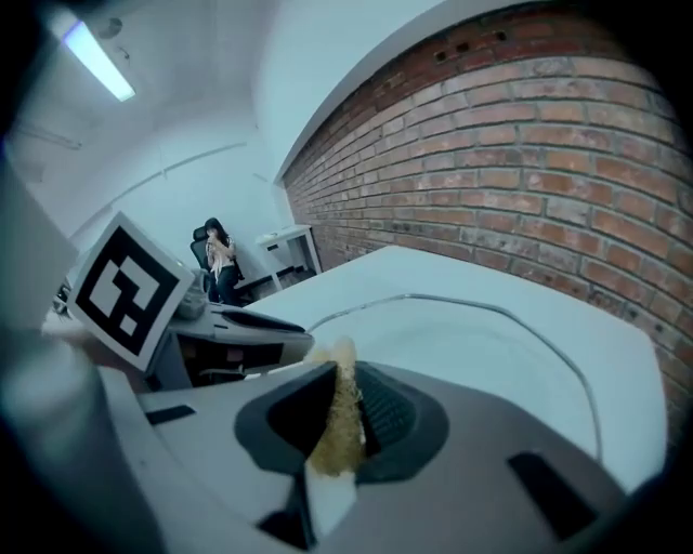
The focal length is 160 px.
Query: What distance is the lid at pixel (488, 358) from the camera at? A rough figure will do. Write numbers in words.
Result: Sixteen centimetres
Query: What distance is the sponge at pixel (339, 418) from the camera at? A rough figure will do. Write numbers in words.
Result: Nine centimetres
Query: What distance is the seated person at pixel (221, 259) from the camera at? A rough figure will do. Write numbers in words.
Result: One hundred fifty-nine centimetres
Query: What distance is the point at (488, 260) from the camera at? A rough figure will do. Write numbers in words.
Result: Forty-one centimetres
